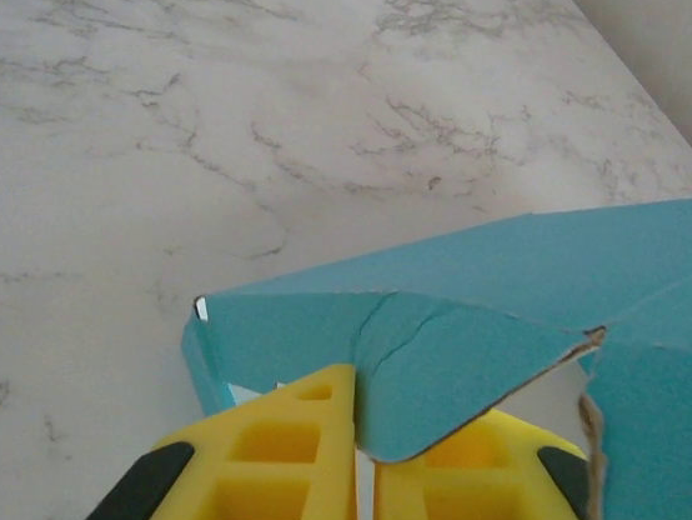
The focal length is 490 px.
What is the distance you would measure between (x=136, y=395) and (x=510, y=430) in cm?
13.2

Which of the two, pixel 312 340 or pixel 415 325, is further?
pixel 312 340

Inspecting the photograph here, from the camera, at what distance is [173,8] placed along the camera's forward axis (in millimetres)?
254

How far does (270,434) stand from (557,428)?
0.210 m

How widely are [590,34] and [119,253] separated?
1.909 ft

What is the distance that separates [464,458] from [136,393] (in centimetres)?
12.5

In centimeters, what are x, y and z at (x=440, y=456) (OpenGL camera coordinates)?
(1.4, -2.9, -7.2)

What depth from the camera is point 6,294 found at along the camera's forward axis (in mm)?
159

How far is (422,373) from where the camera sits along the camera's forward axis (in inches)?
2.83

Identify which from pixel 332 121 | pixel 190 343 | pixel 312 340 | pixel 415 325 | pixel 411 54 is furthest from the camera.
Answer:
pixel 411 54

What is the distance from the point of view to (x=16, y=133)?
0.606 ft

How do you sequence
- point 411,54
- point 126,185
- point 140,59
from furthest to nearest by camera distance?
point 411,54
point 140,59
point 126,185

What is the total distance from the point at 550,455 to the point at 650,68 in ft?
2.200

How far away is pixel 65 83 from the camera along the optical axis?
0.204 metres

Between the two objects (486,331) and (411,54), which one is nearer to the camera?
(486,331)

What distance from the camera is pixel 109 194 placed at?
0.623 feet

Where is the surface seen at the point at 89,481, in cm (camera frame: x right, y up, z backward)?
(-7.5, -6.4, -14.6)

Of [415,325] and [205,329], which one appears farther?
[205,329]

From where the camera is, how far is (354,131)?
27.3 centimetres

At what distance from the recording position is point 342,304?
0.303ft

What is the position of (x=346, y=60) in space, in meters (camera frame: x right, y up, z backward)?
(0.001, 0.125, -0.303)

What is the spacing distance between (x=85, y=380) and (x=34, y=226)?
0.190 ft

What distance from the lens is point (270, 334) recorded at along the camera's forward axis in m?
0.121
